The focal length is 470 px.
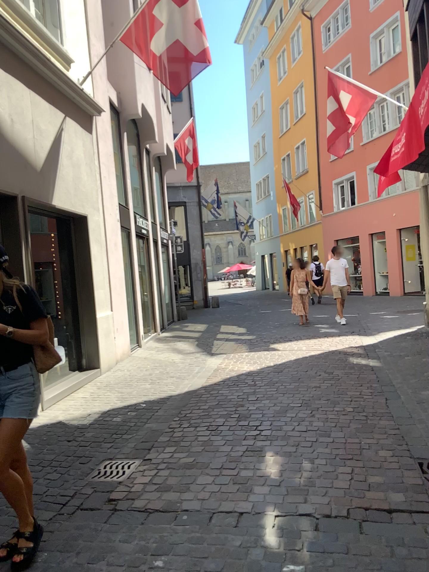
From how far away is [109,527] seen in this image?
8.91 ft

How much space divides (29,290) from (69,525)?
4.64ft

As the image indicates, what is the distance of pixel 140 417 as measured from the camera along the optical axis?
4723 mm

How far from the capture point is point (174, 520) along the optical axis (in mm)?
2715

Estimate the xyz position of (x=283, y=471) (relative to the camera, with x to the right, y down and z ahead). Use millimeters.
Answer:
(467, 1278, 3240)

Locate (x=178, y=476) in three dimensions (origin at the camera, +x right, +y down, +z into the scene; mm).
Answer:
(-255, 1336, 3307)

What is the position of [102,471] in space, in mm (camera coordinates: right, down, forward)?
(-829, 1378, 3492)

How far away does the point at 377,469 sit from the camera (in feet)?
10.6

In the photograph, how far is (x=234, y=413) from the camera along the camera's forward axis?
15.0 ft

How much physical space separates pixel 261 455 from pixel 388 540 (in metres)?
1.27

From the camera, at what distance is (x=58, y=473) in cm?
351

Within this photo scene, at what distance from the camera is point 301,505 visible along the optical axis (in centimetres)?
276

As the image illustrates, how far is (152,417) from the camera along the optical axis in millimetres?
4703

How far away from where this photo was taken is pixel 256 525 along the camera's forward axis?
258cm
